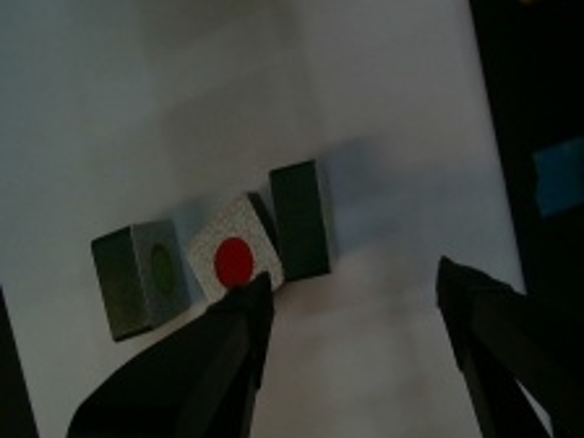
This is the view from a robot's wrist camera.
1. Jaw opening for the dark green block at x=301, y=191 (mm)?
22 millimetres
